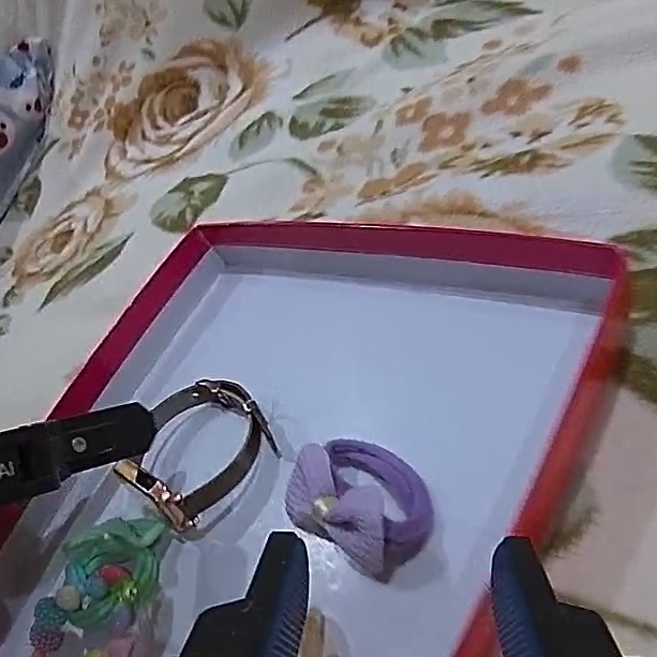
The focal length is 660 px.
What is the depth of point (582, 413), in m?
0.18
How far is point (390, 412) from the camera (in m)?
0.23
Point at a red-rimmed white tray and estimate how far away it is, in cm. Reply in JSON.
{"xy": [464, 354], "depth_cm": 23.4}
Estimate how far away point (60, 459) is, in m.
0.19
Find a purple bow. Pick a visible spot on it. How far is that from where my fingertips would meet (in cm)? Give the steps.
Where the fingertips would meet: pixel (396, 562), depth ~ 12.9 cm
Purple bow: pixel (322, 504), depth ~ 20.2 cm
Forward = object depth - fingertip depth = 20.2 - 12.9 = 7.3 cm
Right of the fingertips ~ -2.3 cm
Down from the fingertips ~ 0.2 cm
Distance = sqrt(forward**2 + right**2 + down**2) = sqrt(7.3**2 + (-2.3)**2 + 0.2**2) = 7.7 cm
